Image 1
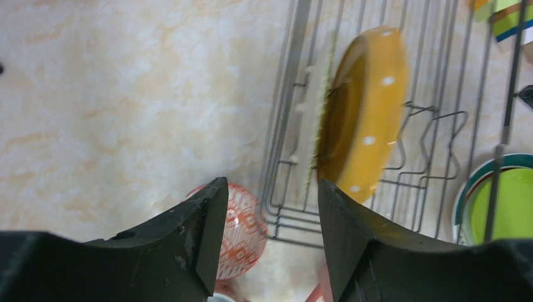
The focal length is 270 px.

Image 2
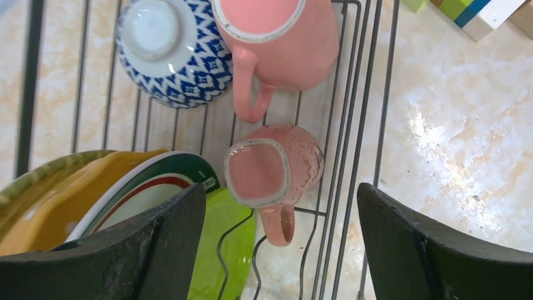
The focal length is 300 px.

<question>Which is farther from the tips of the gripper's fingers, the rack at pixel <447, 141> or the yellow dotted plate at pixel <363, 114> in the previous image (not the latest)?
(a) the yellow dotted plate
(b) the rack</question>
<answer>(b) the rack</answer>
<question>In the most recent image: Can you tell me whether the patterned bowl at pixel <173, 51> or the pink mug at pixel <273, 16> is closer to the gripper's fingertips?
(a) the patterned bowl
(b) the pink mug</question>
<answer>(b) the pink mug</answer>
